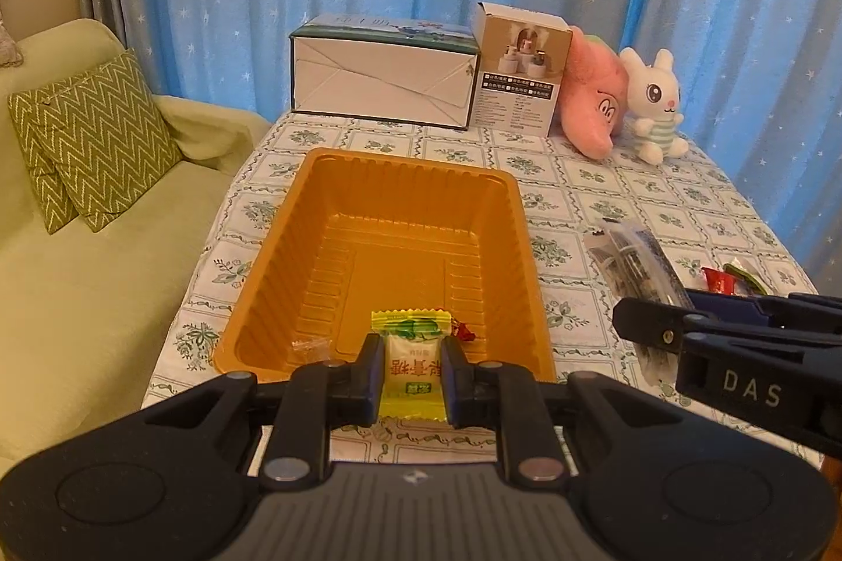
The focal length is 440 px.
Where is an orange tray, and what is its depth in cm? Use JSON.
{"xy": [365, 232], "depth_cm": 44.9}
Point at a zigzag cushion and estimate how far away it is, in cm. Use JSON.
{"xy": [100, 127], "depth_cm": 85.7}
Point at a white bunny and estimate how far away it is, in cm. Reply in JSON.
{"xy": [653, 95], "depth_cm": 58.9}
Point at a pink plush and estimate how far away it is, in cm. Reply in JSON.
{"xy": [592, 95], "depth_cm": 63.0}
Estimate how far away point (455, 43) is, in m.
0.602
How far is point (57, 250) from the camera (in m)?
0.787
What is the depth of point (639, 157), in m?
0.672
